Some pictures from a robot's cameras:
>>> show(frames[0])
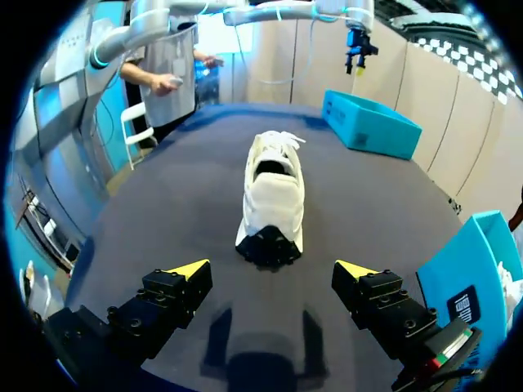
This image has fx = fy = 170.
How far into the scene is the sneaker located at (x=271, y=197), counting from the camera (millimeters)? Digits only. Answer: 158
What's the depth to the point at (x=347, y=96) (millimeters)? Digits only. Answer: 663
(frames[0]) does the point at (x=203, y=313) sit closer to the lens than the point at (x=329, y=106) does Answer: Yes
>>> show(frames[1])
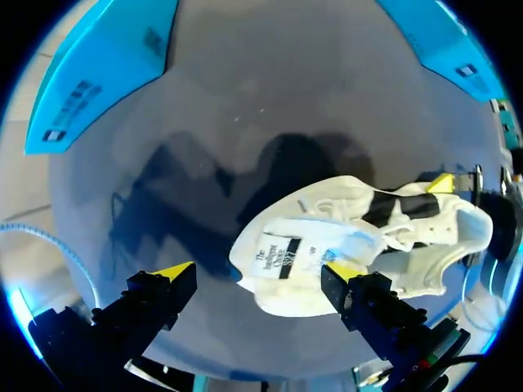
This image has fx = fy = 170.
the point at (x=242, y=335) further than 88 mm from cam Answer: Yes
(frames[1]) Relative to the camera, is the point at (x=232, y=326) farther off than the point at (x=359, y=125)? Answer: Yes
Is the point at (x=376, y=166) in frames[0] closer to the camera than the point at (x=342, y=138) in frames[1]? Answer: No
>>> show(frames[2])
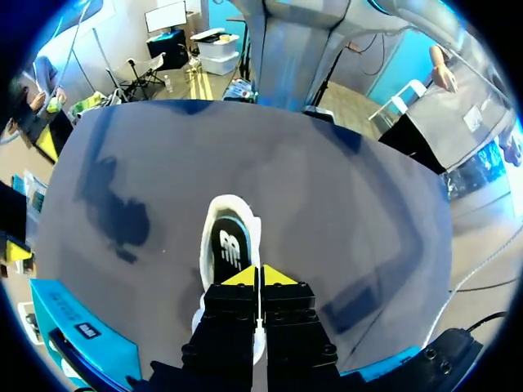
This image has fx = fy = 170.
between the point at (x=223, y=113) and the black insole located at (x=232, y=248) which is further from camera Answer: point at (x=223, y=113)
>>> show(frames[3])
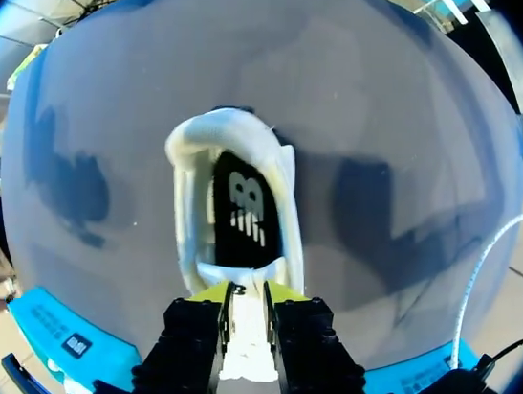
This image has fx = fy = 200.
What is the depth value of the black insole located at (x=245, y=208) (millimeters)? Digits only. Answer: 160
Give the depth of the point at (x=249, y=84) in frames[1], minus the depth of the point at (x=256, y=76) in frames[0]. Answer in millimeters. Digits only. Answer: -1426
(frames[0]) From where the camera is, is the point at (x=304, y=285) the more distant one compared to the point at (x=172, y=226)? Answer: No
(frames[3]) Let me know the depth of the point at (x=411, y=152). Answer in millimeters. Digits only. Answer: 187
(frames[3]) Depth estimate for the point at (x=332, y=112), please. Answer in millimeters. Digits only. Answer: 186
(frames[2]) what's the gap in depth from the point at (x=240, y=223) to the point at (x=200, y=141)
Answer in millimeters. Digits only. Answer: 150
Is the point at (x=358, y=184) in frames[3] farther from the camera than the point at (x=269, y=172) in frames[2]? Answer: No
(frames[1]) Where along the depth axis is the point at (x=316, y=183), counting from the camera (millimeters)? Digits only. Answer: 163
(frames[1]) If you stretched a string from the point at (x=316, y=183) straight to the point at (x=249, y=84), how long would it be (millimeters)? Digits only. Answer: 129
